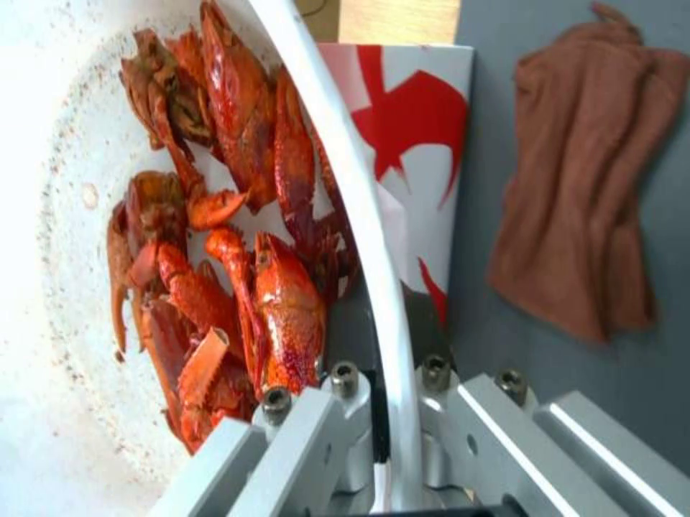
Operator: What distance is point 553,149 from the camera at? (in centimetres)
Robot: roughly 31.7cm
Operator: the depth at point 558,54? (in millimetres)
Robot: roughly 301mm
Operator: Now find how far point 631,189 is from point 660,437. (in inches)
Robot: roughly 6.4in
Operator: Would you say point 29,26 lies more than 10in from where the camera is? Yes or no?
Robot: no
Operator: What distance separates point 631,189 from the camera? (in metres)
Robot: roughly 0.277m
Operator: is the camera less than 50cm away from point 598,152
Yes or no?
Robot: yes
